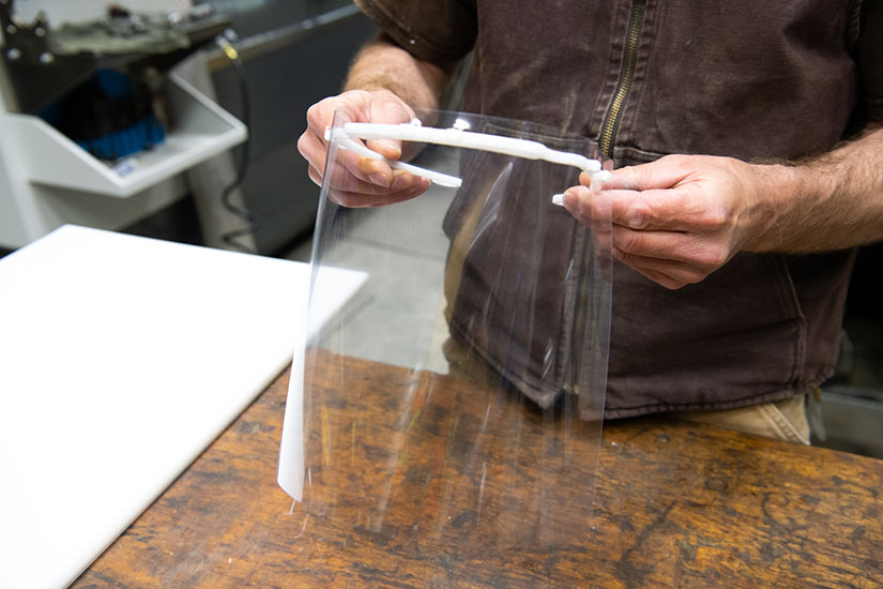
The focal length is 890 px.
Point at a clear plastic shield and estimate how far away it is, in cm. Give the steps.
Location: (456, 347)
Endpoints: (430, 553), (478, 116)
Size in the image = sqrt((478 - 430)^2 + (553 - 116)^2) = 440 px
True size ≈ 27.2 cm
Distance = focal length * true size / size in the image = 890 * 27.2 / 440 = 55.0 cm
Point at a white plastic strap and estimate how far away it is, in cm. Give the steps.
Location: (458, 141)
Endpoints: (325, 133), (608, 174)
Size in the image = sqrt((608 - 325)^2 + (174 - 133)^2) = 286 px
True size ≈ 15.5 cm
Distance = focal length * true size / size in the image = 890 * 15.5 / 286 = 48.2 cm
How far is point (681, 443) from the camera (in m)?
0.620
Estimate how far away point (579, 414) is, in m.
0.545
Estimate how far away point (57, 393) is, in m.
0.618
